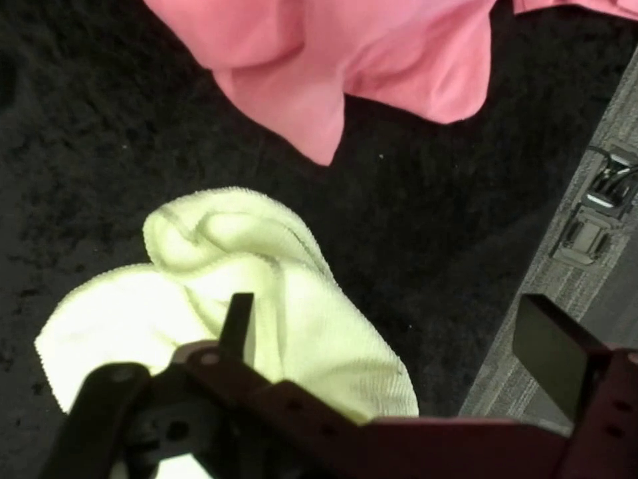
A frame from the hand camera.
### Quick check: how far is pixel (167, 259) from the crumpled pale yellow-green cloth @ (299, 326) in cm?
about 7.2 cm

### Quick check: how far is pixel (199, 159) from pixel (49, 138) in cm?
about 7.1 cm

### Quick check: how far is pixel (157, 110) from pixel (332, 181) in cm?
about 9.3 cm

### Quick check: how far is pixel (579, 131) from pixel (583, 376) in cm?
about 17.9 cm

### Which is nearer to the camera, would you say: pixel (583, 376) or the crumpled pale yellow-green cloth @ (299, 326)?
pixel (583, 376)

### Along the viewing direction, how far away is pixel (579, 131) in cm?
about 26.4 cm

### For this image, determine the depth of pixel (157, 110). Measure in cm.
about 23.0 cm

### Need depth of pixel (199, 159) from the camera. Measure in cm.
about 24.0 cm

